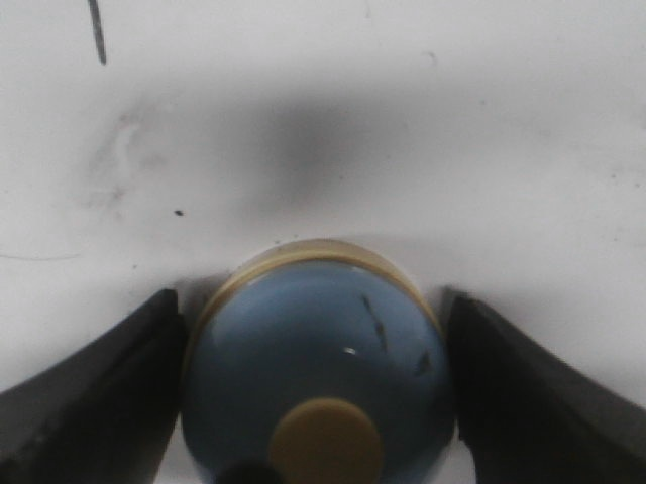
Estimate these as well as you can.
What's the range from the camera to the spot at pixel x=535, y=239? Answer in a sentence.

The camera depth at the spot at pixel x=535, y=239 is 12.8 centimetres.

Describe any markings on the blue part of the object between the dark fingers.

It has a couple of dark streaks or smudges on its right side and a small pale spot near the middle.

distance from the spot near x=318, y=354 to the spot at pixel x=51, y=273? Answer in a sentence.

The 3D distance between the spot near x=318, y=354 and the spot at pixel x=51, y=273 comes to 7.7 centimetres.

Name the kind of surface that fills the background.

A whitish, scuffed flat surface

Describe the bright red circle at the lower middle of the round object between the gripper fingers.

The circle there is not bright red; it is a brownish tan or orange.

